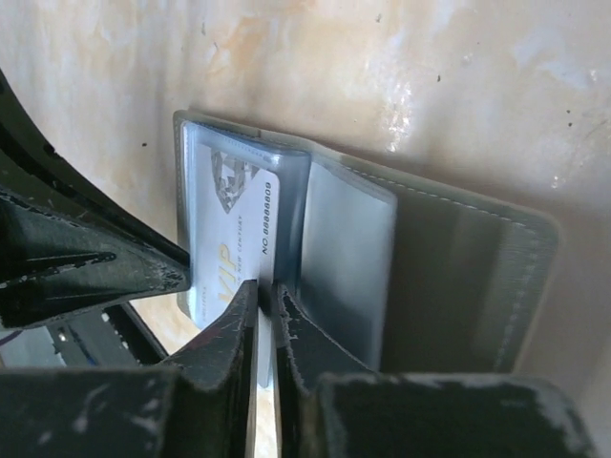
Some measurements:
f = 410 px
1. Depth reading at the point at 420,245? A rough figure will do.
I'd say 12 centimetres.
2. Depth reading at the point at 513,173? A rough figure will do.
I'd say 10 centimetres.
3. Depth reading at the point at 391,194? A rough figure will do.
I'd say 12 centimetres.
4. Depth reading at the point at 318,362? A rough figure will do.
I'd say 8 centimetres.
5. Depth reading at the point at 599,105? A rough figure will do.
I'd say 9 centimetres.
